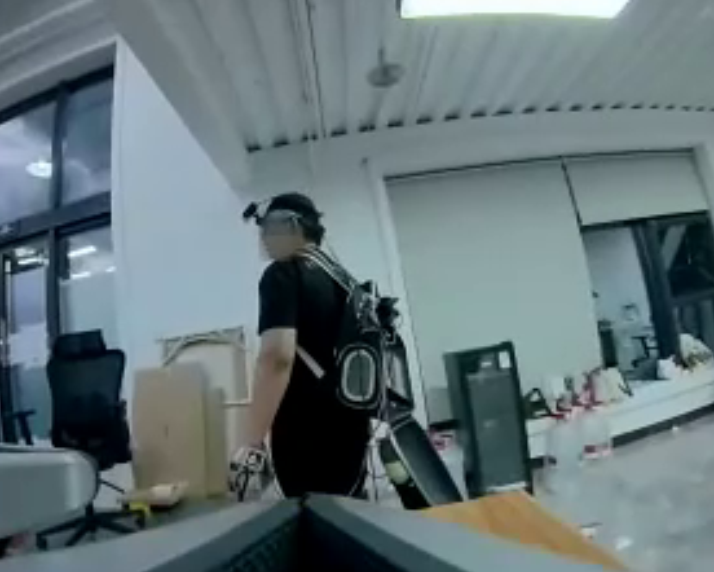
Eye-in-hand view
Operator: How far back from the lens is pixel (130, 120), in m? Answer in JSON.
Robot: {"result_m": 3.23}
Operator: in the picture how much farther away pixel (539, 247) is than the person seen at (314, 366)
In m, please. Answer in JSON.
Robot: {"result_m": 2.23}
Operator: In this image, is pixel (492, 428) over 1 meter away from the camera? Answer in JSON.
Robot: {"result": true}
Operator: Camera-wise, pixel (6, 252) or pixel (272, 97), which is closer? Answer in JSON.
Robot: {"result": "pixel (272, 97)"}
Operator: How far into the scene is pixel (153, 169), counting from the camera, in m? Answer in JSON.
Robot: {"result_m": 3.16}
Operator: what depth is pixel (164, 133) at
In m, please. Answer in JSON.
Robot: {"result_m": 3.21}
